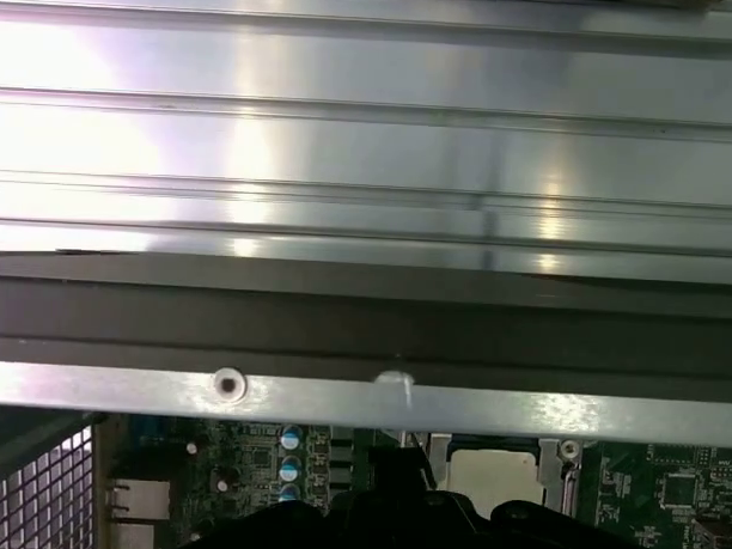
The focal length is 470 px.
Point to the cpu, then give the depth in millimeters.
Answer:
[494, 470], 213 millimeters

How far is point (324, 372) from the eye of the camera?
6.6 cm

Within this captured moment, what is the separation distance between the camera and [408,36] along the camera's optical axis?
8.77 inches

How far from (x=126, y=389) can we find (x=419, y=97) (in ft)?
0.665

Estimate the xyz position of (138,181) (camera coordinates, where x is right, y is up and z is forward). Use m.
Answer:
(-0.111, 0.045, 0.230)

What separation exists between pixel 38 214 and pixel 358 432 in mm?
185

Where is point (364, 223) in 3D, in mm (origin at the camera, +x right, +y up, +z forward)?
(-1, 26, 239)

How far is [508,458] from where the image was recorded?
213mm

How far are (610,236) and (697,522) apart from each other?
0.472ft

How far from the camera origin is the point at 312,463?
22.1 centimetres

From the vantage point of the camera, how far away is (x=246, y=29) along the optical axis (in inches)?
8.69

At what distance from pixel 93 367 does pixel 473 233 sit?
0.202m

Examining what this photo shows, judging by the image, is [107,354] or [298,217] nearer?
[107,354]

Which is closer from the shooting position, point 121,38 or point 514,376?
point 514,376

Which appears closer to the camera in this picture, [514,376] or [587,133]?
[514,376]

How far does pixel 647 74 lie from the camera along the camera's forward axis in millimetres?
227

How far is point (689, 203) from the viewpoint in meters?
0.239

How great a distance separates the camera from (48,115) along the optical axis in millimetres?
222
